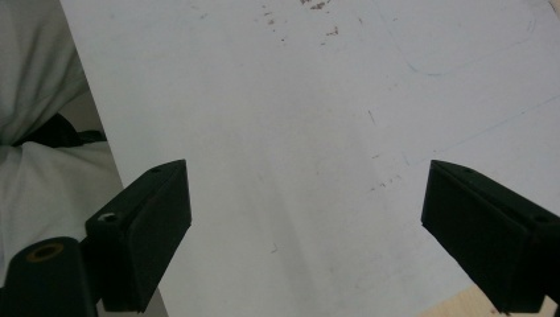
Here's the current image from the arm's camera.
In the actual world, point (198, 50) is how far from point (300, 36)? Use cm. Round it. -> 10
I want to know how far point (198, 50) is from the camera. Use cm. Round it. -> 28
What's the distance from my viewpoint to point (93, 259)? Use cm. Round it. -> 6
Could you work out the distance between point (499, 102) and point (93, 259)? Use cm. Round it. -> 37
How much greater is the camera distance to point (56, 68) than to point (315, 172)? Use cm. Round it. -> 16
Point (28, 229) from point (56, 68), distance? Use cm. Round it. -> 24
